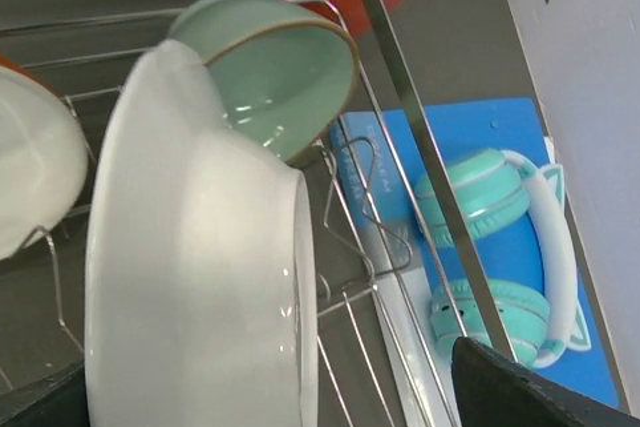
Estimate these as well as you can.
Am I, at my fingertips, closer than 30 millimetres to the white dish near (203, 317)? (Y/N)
N.

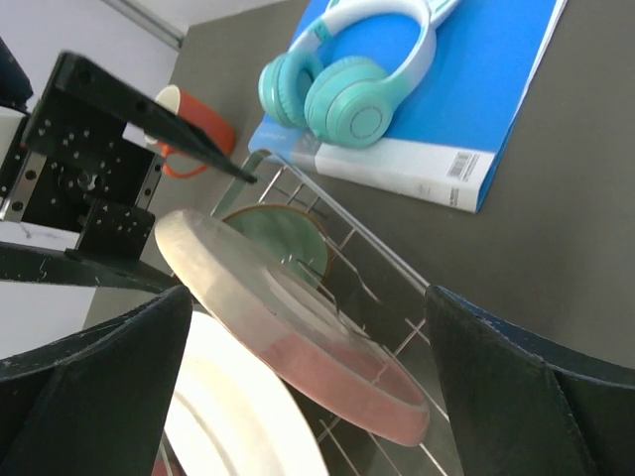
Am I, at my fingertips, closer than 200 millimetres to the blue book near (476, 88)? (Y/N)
N.

